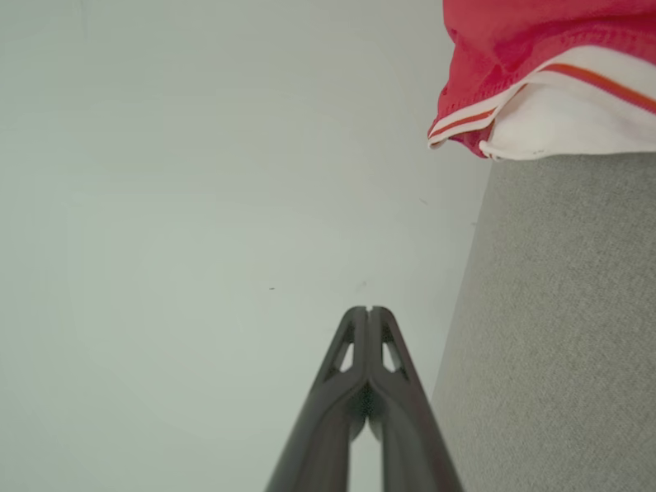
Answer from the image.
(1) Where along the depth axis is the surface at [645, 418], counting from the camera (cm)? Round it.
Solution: 15 cm
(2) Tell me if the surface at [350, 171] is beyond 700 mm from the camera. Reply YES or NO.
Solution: NO
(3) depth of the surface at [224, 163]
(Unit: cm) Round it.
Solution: 41 cm
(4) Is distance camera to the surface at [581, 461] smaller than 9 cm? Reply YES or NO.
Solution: NO
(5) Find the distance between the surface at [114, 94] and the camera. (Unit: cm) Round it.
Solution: 40 cm
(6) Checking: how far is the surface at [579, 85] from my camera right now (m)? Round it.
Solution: 0.12 m
